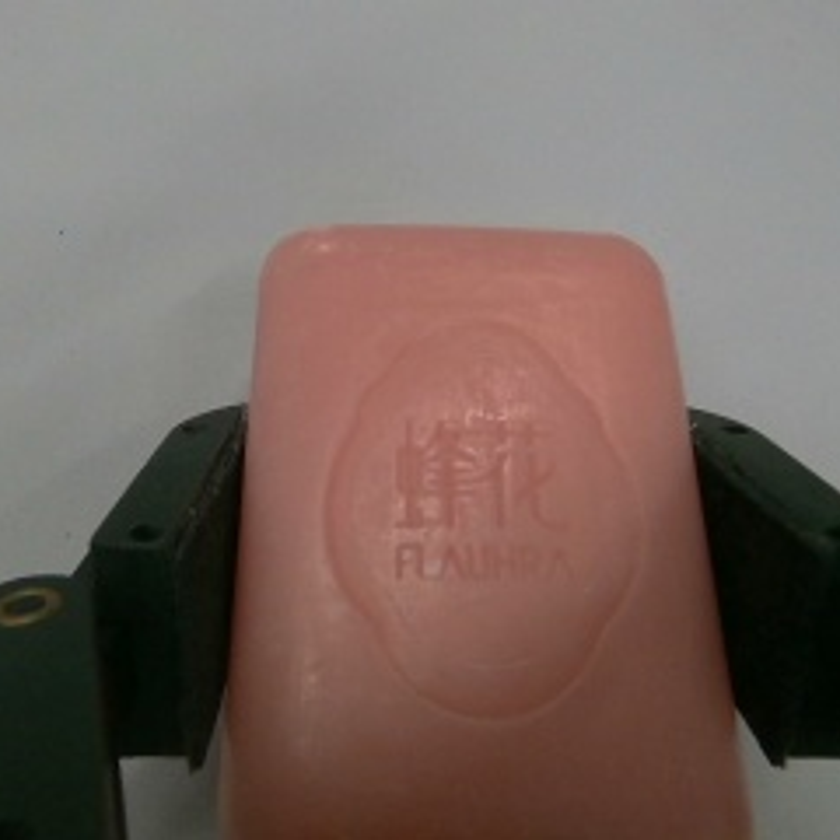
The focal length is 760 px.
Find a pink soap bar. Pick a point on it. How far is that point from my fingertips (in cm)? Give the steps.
Where the fingertips would meet: at (439, 470), depth ≈ 11.4 cm
Pink soap bar: at (481, 687), depth ≈ 7.3 cm
Forward = object depth - fingertip depth = 7.3 - 11.4 = -4.1 cm
Right of the fingertips ≈ 0.1 cm
Down from the fingertips ≈ 1.8 cm
Total distance = √(forward² + right² + down²) = √((-4.1)² + 0.1² + 1.8²) = 4.5 cm
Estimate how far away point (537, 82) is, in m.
0.142
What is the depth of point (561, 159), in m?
0.135
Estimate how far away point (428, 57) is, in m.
0.144
